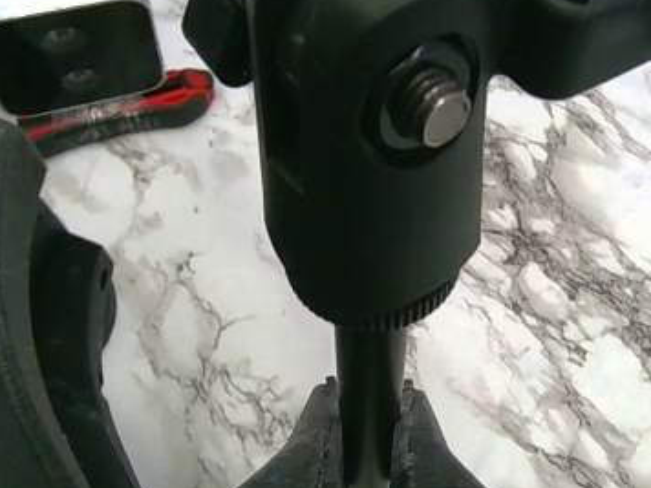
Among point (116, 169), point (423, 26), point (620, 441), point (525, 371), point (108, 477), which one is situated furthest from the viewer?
point (116, 169)

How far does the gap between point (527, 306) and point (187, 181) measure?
21.6cm

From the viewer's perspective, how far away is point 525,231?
421mm

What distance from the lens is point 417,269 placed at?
0.096m

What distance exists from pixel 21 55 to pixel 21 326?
73 mm

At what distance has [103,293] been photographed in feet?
0.733

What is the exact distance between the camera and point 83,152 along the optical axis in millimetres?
469

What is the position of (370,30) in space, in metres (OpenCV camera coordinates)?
(0.005, -0.022, 0.077)

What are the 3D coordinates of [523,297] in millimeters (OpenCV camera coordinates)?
(111, 29, 392)

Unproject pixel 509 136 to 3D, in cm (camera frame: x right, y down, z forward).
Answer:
(12.1, -7.0, 46.9)

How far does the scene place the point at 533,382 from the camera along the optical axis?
0.359 m

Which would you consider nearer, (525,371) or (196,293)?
(525,371)

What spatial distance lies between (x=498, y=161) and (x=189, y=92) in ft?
0.657

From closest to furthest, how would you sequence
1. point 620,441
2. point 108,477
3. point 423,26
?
1. point 423,26
2. point 108,477
3. point 620,441

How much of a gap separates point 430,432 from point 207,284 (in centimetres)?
30.2

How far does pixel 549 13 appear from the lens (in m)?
0.093

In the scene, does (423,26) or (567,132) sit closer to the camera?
(423,26)

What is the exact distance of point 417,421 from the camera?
12.1 cm

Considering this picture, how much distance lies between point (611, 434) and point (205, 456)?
20.0 centimetres

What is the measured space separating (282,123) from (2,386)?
0.087 m

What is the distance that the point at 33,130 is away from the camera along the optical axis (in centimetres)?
45.7

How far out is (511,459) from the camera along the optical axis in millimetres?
334

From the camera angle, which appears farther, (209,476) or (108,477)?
(209,476)
